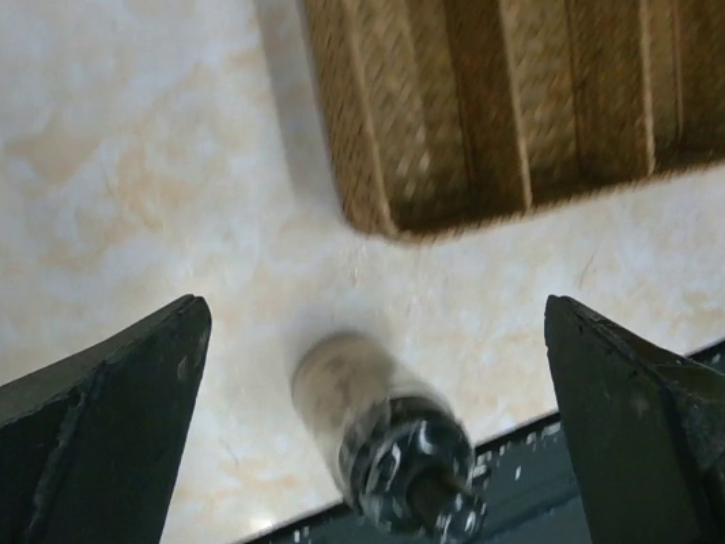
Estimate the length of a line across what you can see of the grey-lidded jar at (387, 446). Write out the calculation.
Actual size: about 6.1 cm
Opposite edges: (333, 476), (450, 412)
Apparent size = sqrt((450 - 333)^2 + (476 - 412)^2) = 133 px
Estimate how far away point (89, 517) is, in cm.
8.7
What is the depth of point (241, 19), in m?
0.301
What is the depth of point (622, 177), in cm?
35.2
